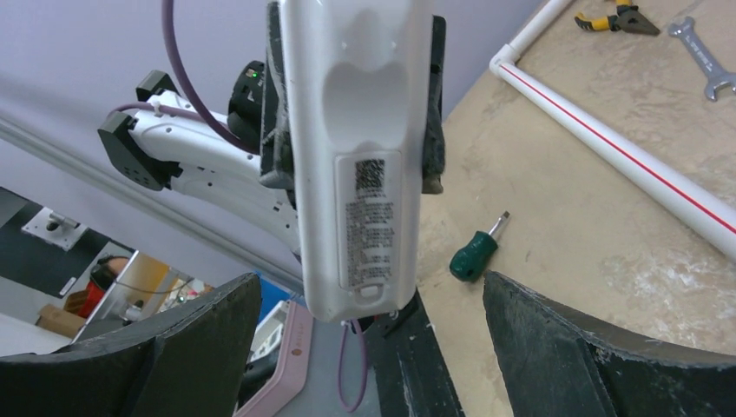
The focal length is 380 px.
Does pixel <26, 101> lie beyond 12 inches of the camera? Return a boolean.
True

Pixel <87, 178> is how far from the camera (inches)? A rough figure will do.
About 28 inches.

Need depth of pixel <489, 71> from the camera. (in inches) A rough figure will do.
About 28 inches.

